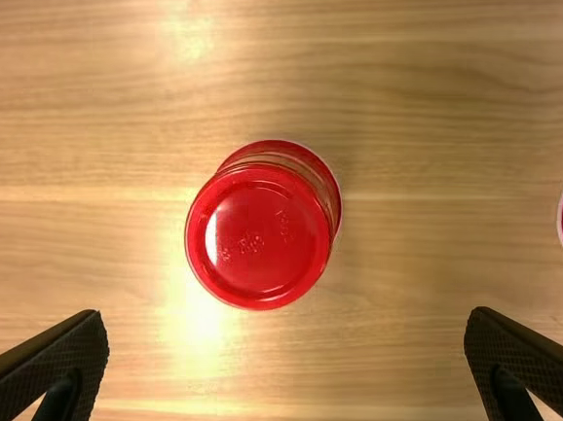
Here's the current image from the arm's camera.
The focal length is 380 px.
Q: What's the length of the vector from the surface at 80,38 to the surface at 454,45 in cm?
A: 25.5
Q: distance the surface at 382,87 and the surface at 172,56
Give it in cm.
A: 14.4
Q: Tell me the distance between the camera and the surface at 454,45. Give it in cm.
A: 25.0
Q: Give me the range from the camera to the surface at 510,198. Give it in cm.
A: 26.2
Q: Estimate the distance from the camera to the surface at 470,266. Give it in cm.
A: 27.0
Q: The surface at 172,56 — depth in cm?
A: 25.8
